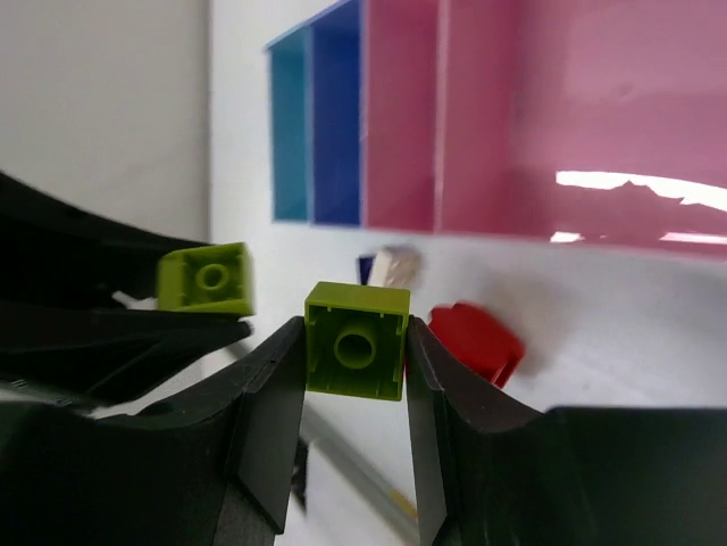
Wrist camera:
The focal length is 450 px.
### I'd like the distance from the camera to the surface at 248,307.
Approximately 20.4 cm.

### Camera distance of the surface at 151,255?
About 21.6 cm from the camera.

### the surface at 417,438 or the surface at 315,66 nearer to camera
Closer: the surface at 417,438

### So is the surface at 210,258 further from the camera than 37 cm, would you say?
No

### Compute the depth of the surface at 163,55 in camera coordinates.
I'd say 69.4 cm.

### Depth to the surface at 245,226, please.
Depth: 64.3 cm.

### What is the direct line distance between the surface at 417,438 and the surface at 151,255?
My estimate is 17.1 cm.

